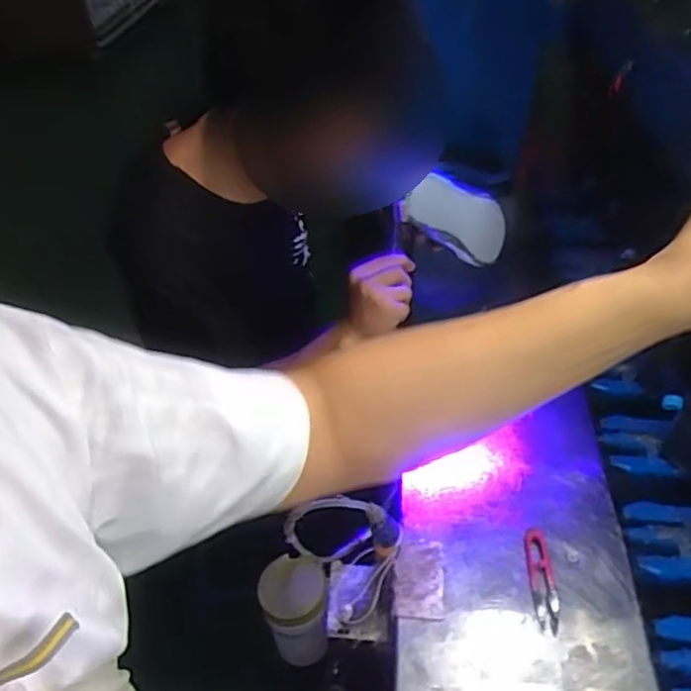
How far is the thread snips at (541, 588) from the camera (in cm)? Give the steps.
Edge pixels: (530, 528), (553, 635)
True size: about 11.0 cm
Size in the image = sqrt((553 - 530)^2 + (635 - 528)^2) = 109 px
Focal length: about 650 px
Distance = focal length * true size / size in the image = 650 * 11.0 / 109 = 65.6 cm
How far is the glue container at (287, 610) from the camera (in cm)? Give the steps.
Edge pixels: (290, 556), (292, 665)
True size: about 12.4 cm
Size in the image = sqrt((292 - 290)^2 + (665 - 556)^2) = 109 px
Distance = focal length * true size / size in the image = 650 * 12.4 / 109 = 73.9 cm
